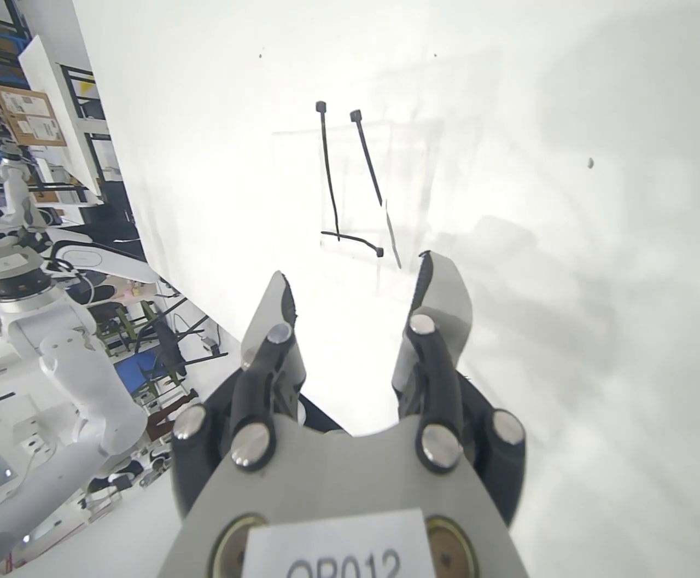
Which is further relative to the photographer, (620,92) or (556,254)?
(556,254)

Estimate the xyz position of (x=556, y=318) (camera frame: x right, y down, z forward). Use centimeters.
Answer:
(10.5, 2.2, 12.9)

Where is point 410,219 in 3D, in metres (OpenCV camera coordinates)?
(0.037, -0.038, 0.163)

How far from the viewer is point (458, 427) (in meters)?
0.061

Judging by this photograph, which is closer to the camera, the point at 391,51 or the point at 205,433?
the point at 205,433

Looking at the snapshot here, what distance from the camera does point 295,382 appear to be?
87 mm

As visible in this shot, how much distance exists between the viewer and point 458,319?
3.50 inches

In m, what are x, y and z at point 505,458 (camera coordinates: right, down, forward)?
(0.037, 0.045, 0.061)

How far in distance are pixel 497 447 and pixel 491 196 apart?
0.117 m

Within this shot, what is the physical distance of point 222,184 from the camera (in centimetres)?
29.7

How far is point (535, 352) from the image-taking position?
14.0 centimetres

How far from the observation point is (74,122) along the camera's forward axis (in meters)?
1.036

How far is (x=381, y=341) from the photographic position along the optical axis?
0.687 ft

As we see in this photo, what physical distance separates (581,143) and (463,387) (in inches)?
4.53

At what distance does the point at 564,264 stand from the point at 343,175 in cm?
14.6

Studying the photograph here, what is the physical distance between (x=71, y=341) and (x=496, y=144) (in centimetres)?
71.5

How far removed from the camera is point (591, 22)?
9.4cm

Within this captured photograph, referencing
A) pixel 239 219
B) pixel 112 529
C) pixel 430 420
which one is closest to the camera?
pixel 430 420

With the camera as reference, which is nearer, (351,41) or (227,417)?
(227,417)

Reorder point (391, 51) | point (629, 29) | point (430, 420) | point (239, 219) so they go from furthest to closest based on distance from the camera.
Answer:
point (239, 219), point (391, 51), point (629, 29), point (430, 420)

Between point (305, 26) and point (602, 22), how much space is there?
0.549 feet

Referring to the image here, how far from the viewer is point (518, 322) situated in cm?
14.1

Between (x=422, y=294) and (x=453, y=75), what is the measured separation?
0.117m
